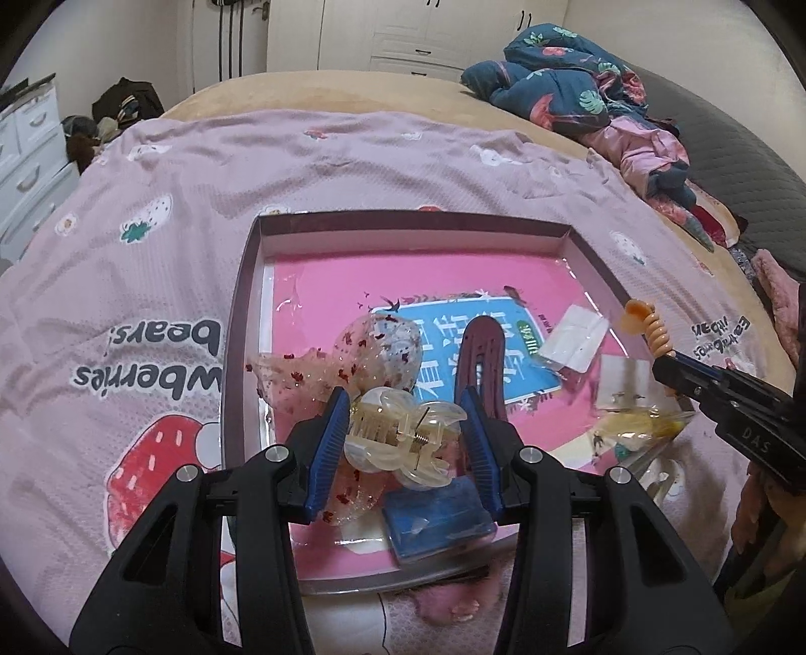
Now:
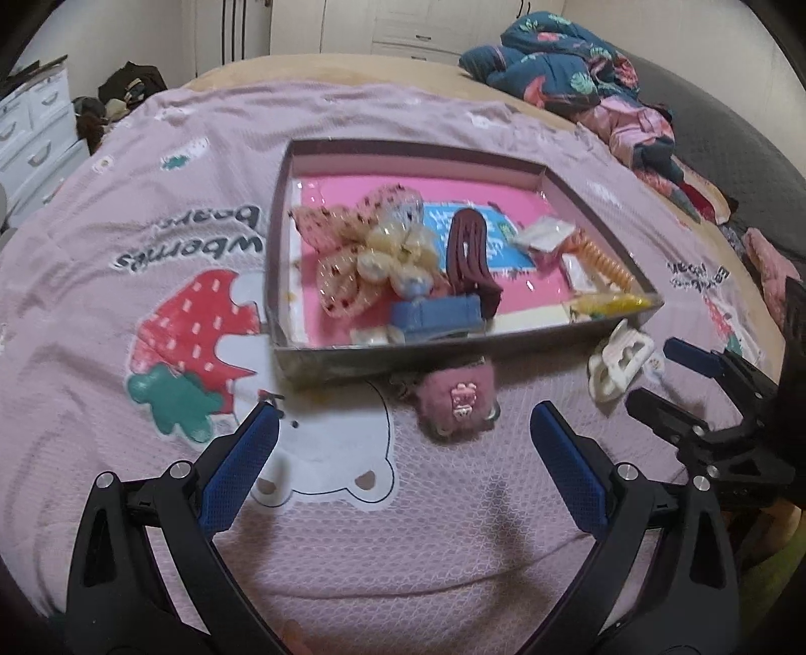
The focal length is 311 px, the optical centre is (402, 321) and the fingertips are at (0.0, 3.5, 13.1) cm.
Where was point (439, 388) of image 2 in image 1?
[438, 604]
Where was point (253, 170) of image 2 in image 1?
[217, 251]
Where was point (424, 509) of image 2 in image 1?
out of view
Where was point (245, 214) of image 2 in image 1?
[203, 334]
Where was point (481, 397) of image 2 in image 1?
[484, 608]
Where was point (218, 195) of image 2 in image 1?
[174, 295]
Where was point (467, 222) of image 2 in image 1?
[482, 339]
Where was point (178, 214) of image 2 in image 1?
[131, 322]
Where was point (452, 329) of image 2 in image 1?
[457, 537]
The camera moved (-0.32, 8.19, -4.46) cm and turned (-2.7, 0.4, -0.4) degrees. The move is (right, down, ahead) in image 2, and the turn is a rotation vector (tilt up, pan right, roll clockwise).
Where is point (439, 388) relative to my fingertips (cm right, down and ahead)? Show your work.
Match in image 1: (438, 604)
Lens distortion: too large to triangulate
Estimated depth ≈ 13.6 cm
Right of the camera = (x − centre x) × depth ÷ focal length = (439 − 402) × 13.6 ÷ 311 = 1.6 cm
Down from the camera = (y − centre y) × depth ÷ focal length = (388 − 321) × 13.6 ÷ 311 = 2.9 cm
Offset = (right, down, depth) − fingertips = (1.6, 2.9, 13.6) − (0.0, 3.5, 13.1) = (1.6, -0.6, 0.5) cm
Between the fingers? maybe
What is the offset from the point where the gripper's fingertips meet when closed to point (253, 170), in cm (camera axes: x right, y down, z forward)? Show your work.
Match in image 1: (217, 251)
Lens distortion: too large to triangulate
Estimated depth ≈ 25.0 cm
Right of the camera ≈ -14.4 cm
Down from the camera ≈ -14.6 cm
Offset = (right, down, depth) − fingertips = (-14.4, -14.6, 25.0) − (0.0, 3.5, 13.1) = (-14.4, -18.1, 11.9) cm
Between the fingers? no
